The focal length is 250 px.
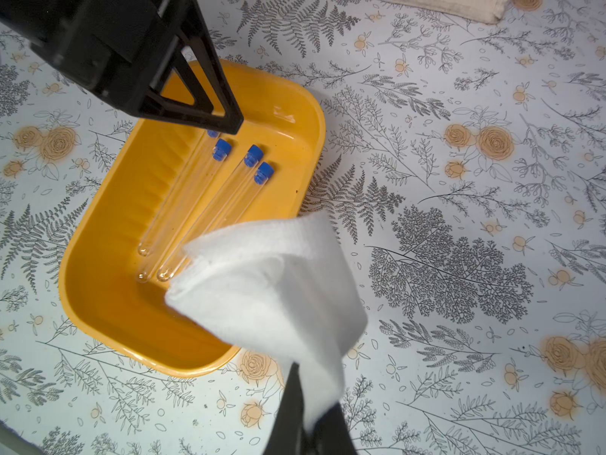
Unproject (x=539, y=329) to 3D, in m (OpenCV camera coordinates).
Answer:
(0.223, 0.090, 0.236)

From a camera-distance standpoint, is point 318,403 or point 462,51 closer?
point 318,403

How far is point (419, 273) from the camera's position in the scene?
0.253 metres

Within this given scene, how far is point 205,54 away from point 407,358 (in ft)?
0.922

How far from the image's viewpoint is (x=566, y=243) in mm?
253

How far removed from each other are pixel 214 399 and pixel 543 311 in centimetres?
31.9

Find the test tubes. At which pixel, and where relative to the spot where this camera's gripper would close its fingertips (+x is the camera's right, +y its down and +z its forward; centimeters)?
(193, 204), offset (-11.9, -7.4, 18.2)

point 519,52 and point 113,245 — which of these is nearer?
point 113,245

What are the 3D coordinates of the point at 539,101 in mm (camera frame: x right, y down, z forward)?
(272, -135, 291)

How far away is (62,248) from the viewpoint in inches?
10.84

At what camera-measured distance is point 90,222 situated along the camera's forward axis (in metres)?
0.211

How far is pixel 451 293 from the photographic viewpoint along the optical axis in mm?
247

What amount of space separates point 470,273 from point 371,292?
100 millimetres

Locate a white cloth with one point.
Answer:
(272, 284)

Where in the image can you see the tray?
[107,299]

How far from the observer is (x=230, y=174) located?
0.282 metres

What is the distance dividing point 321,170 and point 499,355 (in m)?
0.239

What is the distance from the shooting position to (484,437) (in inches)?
8.57

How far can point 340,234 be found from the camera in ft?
0.873

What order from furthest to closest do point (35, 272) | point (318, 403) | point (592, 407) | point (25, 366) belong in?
1. point (35, 272)
2. point (25, 366)
3. point (592, 407)
4. point (318, 403)
